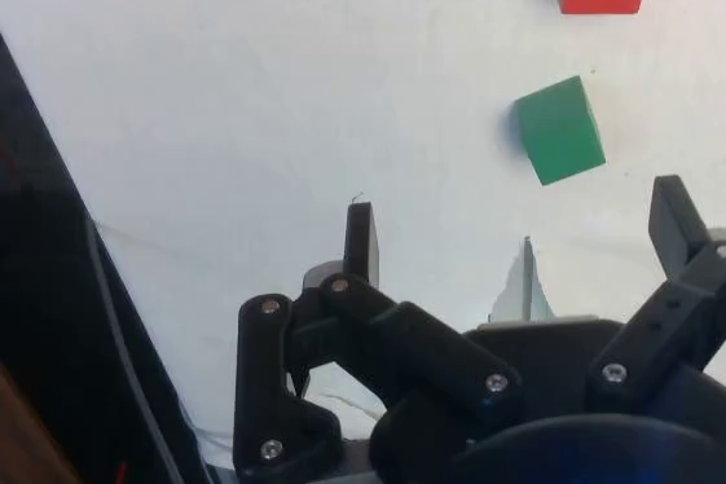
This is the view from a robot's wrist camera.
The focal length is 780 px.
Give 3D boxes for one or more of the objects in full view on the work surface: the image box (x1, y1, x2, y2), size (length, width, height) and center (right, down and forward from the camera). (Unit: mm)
1. green cube: [515, 76, 606, 185], [51, 46, 53], [146, -85, 587] mm

